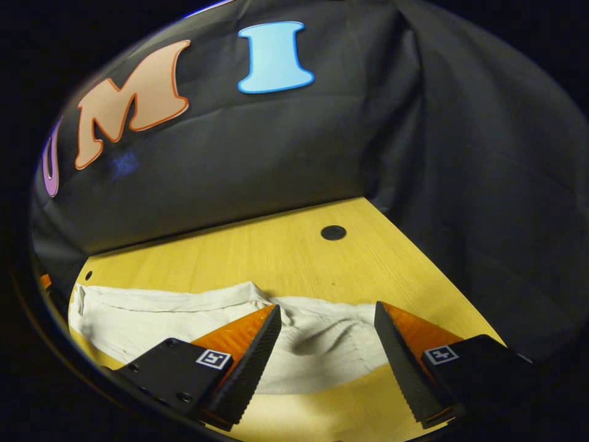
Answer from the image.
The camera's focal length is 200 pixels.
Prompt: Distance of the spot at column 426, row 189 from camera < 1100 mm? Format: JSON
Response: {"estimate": true}

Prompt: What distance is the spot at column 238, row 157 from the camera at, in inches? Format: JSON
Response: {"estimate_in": 14.1}

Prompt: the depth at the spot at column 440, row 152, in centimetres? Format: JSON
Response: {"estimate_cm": 38.7}

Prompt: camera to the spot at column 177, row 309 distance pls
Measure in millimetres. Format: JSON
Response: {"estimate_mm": 259}

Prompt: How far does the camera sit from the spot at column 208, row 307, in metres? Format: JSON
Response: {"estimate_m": 0.267}

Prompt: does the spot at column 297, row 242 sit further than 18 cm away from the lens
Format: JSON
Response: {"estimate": true}

